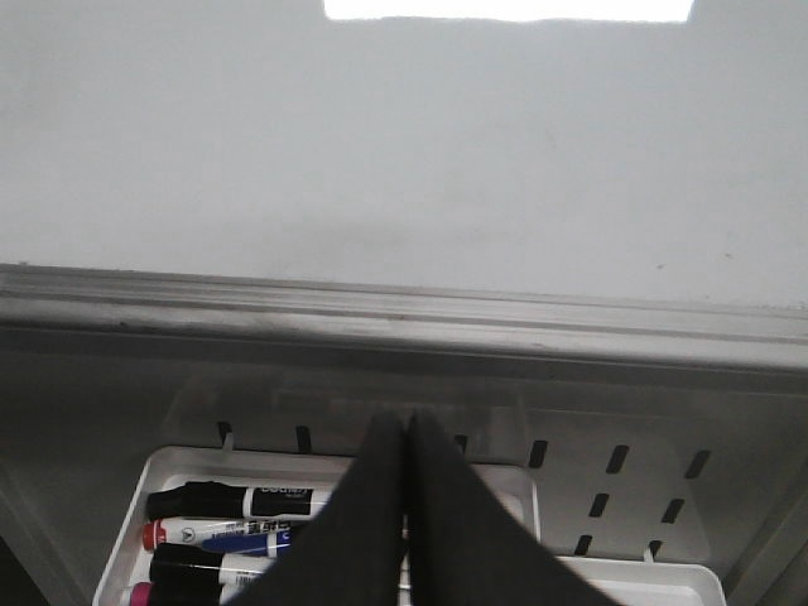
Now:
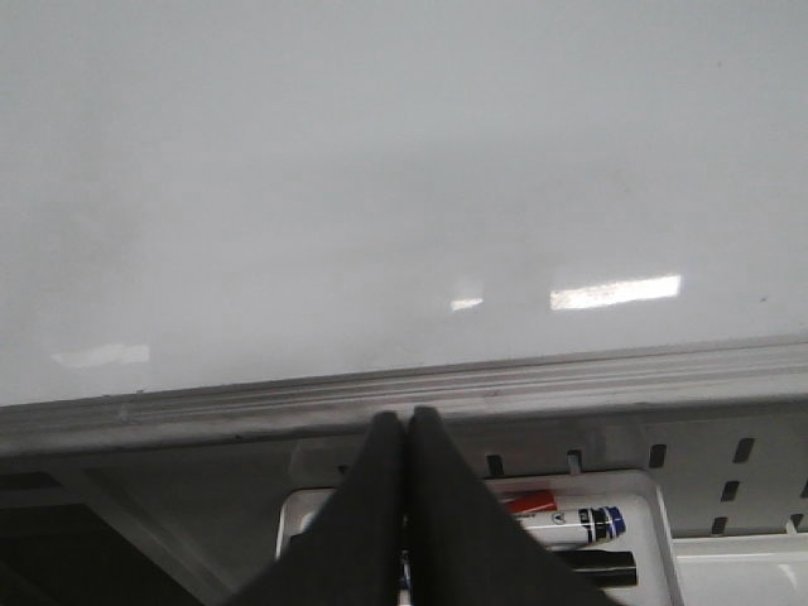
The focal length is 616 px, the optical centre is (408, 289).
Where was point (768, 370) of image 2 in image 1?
[654, 331]
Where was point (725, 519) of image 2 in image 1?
[590, 538]
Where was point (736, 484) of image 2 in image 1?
[606, 497]
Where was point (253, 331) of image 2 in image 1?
[163, 219]
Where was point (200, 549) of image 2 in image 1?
[41, 510]
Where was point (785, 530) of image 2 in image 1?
[643, 558]
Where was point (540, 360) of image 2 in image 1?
[450, 293]
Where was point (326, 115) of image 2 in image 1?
[285, 21]
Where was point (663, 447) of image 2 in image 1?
[544, 444]
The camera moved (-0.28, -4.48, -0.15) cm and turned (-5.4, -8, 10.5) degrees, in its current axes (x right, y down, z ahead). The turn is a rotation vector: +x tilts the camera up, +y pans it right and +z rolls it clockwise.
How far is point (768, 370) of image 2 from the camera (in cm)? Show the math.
Match in image 1: (654, 331)
Lens distortion: small
Corrected for the turn = (654, 331) rotated by (5.4, 8, -10.5) degrees = (759, 217)
Disparity in y = 217 - 370 = -153 px
Pixels from centre = 217 - 289 = -72 px
Depth = (focal length * move down - pixels from centre * move ahead) / disparity = (616 * (-4.48) - (-72) * (-0.15)) / (-153) = (-2759.68 - 10.8) / (-153) = -2770.48 / (-153) = 18.1 cm
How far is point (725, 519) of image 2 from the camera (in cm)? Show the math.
Match in image 1: (590, 538)
Lens distortion: small
Corrected for the turn = (590, 538) rotated by (5.4, 8, -10.5) degrees = (720, 439)
Disparity in y = 439 - 519 = -80 px
Pixels from centre = 439 - 289 = 150 px
Depth = (focal length * move down - pixels from centre * move ahead) / disparity = (616 * (-4.48) - 150 * (-0.15)) / (-80) = (-2759.68 - (-22.5)) / (-80) = -2737.18 / (-80) = 34.2 cm
